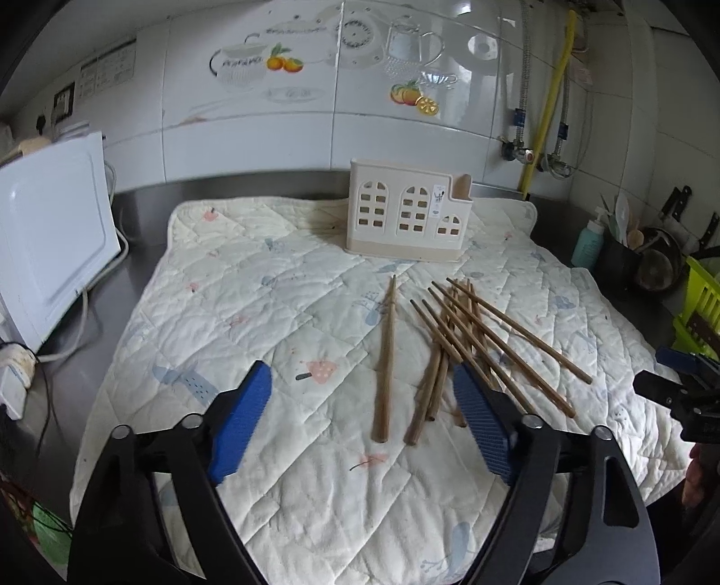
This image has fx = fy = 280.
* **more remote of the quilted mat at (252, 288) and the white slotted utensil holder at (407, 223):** the white slotted utensil holder
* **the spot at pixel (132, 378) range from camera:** 185 millimetres
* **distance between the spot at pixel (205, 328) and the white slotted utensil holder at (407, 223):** 308 millimetres
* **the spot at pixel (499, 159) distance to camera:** 513 millimetres
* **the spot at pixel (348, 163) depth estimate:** 474 millimetres
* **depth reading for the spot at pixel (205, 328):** 260 millimetres
